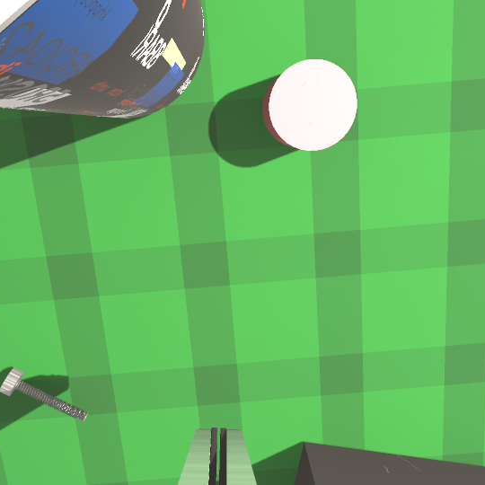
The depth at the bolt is 0.181 m.
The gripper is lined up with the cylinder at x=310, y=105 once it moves 0.026 m to the right and 0.074 m up.
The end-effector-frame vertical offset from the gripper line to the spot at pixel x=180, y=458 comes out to 0.063 m down.
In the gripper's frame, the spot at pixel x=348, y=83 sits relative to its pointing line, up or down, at 0.080 m up.
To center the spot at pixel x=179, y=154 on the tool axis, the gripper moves 0.015 m to the left and 0.058 m up.
